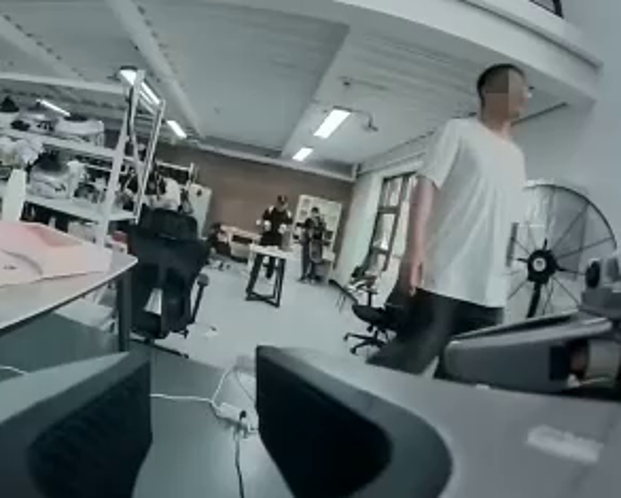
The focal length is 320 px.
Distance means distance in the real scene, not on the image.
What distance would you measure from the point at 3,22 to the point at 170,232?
3608 millimetres

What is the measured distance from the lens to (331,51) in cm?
278.5

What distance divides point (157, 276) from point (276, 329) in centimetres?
205.1

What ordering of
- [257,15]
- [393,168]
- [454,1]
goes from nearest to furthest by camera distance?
1. [454,1]
2. [257,15]
3. [393,168]

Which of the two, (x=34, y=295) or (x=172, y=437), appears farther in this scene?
(x=172, y=437)

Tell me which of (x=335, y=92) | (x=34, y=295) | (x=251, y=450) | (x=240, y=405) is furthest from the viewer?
(x=335, y=92)

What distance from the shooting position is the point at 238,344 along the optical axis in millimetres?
2922

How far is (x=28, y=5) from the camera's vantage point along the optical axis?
1841mm

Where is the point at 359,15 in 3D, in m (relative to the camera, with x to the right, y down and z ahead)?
(0.407, -1.453, 1.812)

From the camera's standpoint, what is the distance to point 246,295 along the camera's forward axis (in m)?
4.60

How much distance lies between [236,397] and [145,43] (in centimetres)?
332.5

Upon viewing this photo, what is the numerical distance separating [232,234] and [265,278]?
959 mm

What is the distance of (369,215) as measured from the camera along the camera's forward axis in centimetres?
599.8

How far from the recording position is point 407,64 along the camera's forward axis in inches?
110.80

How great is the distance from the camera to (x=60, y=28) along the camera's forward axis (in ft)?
7.76

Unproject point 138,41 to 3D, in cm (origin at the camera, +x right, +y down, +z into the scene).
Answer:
(-161.7, -212.2, 248.3)

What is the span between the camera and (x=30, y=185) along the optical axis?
1562mm

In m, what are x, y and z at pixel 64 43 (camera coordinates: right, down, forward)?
(-2.966, -2.636, 2.708)

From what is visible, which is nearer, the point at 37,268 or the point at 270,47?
the point at 37,268

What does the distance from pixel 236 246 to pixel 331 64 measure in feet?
11.71

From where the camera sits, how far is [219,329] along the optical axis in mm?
3126

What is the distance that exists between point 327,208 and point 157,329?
4291mm

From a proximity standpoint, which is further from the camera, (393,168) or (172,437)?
(393,168)
